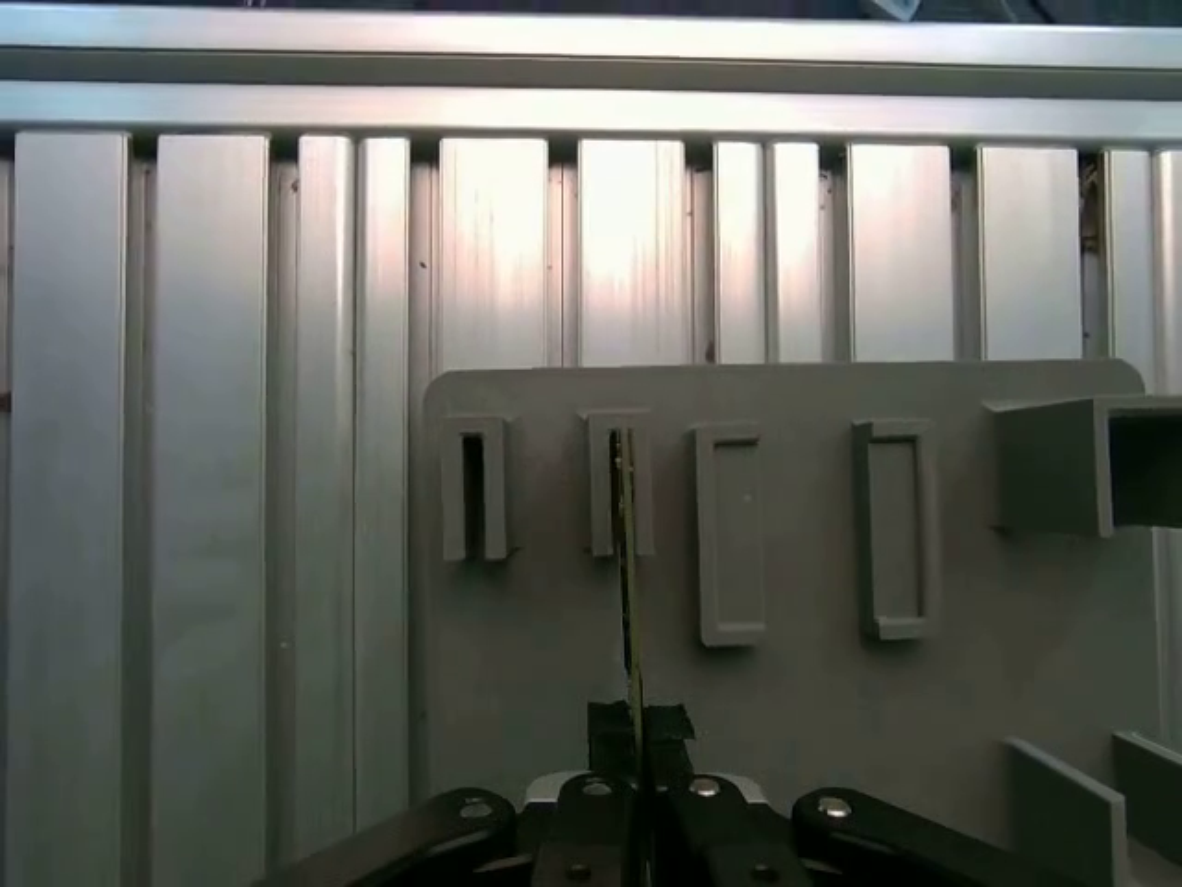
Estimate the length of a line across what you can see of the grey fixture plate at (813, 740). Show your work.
Real size ≈ 21.2 cm
Edges: (411, 609), (1152, 600)
Apparent size = √((1152 − 411)² + (609 − 600)²) = 741 px
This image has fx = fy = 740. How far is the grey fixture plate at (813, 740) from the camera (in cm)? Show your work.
Distance = focal length × real size / apparent size = 740 × 21.2 / 741 = 21.2 cm
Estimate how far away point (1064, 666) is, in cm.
20.6
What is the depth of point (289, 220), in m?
0.215
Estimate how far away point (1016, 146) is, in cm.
21.8
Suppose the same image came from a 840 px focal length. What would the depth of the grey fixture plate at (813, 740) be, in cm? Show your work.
Distance = focal length × real size / apparent size = 840 × 21.2 / 741 = 24.0 cm
